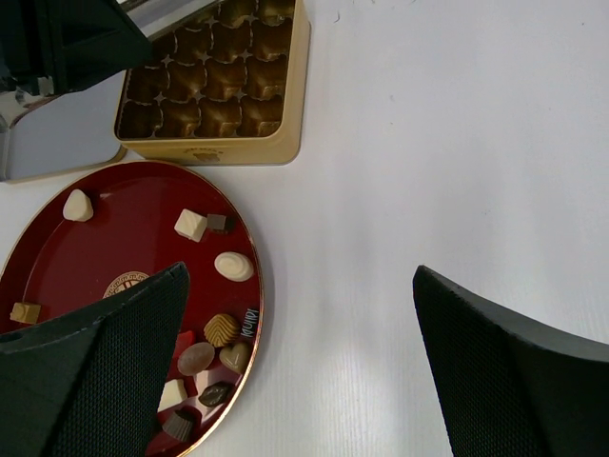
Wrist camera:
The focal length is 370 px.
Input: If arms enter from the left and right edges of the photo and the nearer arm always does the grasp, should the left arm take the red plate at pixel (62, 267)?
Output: yes
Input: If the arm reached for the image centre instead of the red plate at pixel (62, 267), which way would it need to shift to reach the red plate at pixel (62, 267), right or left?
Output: left
